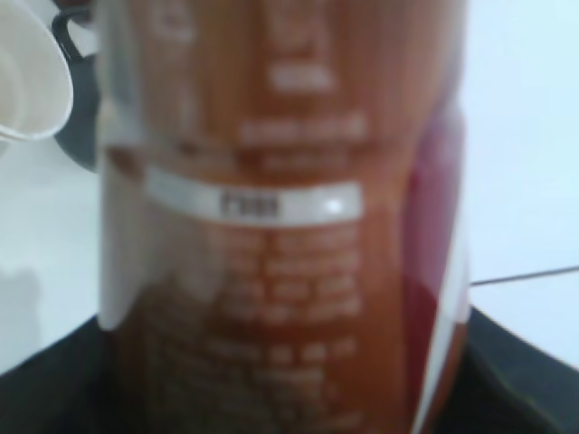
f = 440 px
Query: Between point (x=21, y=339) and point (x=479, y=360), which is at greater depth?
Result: point (x=21, y=339)
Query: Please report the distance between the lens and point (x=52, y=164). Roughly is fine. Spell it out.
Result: thirty-one centimetres
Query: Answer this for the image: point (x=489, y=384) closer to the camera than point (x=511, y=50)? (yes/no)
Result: yes
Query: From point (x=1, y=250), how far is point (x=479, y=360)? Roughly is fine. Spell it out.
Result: twenty-six centimetres
